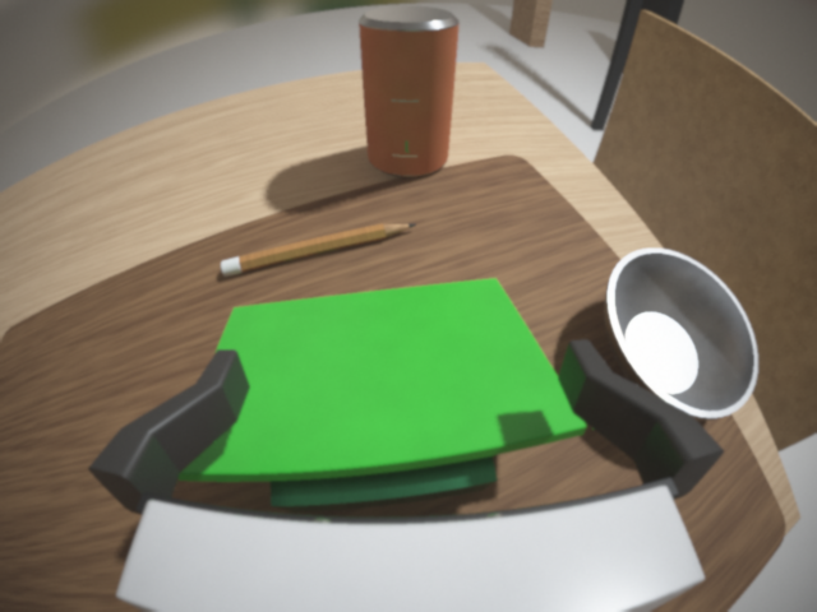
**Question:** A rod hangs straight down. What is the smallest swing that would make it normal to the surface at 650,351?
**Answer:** 0°

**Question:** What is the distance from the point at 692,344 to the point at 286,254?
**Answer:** 26.2cm

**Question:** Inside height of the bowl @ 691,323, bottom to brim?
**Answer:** 3.1cm

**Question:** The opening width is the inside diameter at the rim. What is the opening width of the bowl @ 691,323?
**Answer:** 10.1cm

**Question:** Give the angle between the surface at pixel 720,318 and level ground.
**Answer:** 58°

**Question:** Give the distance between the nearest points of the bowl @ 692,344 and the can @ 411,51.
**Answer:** 15.2cm

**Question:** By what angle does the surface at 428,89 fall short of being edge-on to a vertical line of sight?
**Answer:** 0°

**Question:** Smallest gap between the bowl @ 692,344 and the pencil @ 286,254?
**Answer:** 12.5cm

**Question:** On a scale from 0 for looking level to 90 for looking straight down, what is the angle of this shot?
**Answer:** 56°

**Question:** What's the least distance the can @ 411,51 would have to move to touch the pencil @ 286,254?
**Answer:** 5.4cm

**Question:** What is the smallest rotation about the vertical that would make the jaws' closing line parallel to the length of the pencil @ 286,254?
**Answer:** 15°

